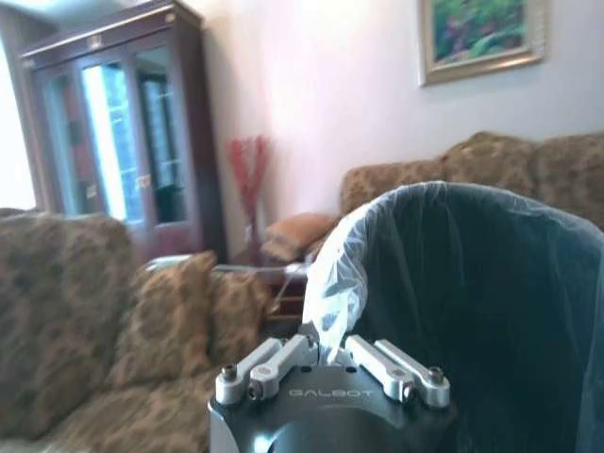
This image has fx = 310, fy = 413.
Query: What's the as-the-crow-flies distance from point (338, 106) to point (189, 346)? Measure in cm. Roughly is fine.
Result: 188
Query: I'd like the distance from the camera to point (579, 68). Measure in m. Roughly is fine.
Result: 2.12
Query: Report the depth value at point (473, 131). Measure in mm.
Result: 2327
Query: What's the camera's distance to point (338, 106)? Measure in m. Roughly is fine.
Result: 2.55
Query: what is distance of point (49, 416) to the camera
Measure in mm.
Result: 1147
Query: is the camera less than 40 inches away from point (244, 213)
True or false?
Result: false
